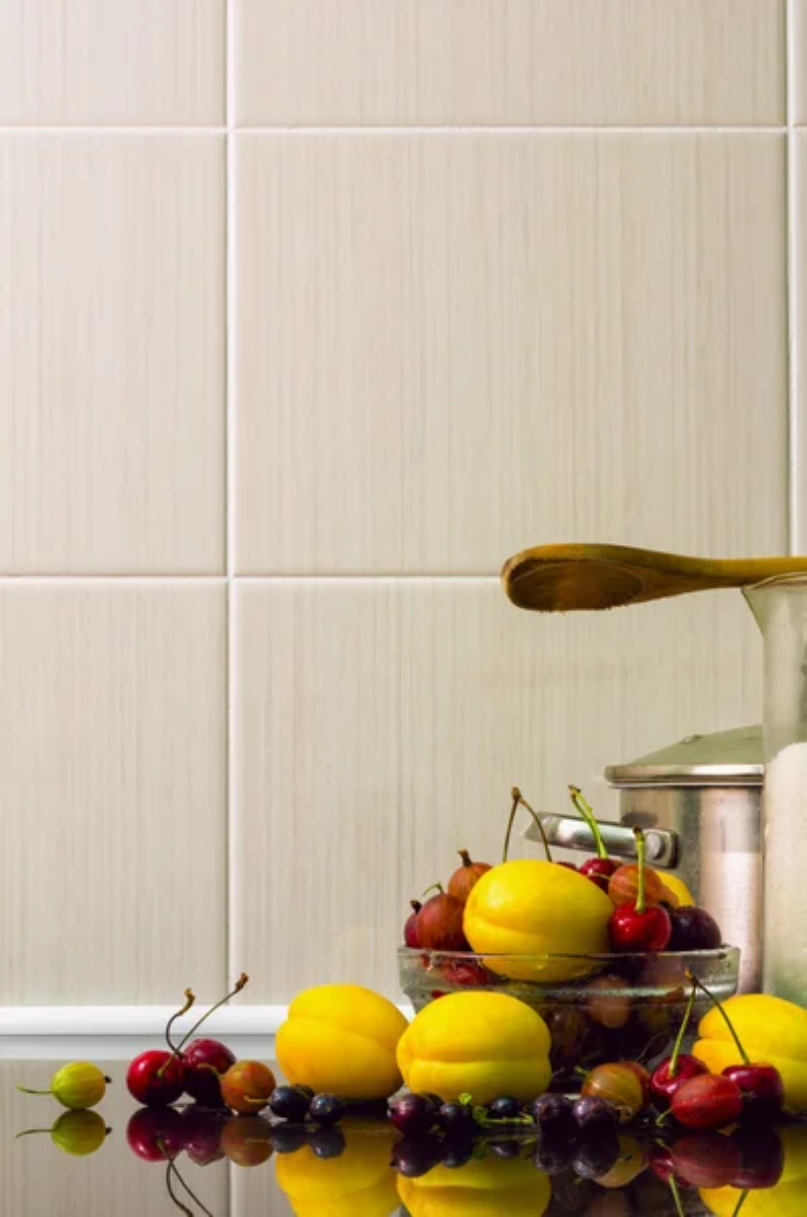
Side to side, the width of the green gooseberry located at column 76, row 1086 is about 0.7 inches.
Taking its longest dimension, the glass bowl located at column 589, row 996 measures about 4.2 inches.
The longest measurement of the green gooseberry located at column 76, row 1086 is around 1.3 inches.
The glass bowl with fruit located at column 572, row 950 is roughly 4.4 inches across.
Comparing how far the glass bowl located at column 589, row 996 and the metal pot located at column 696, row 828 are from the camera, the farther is the metal pot.
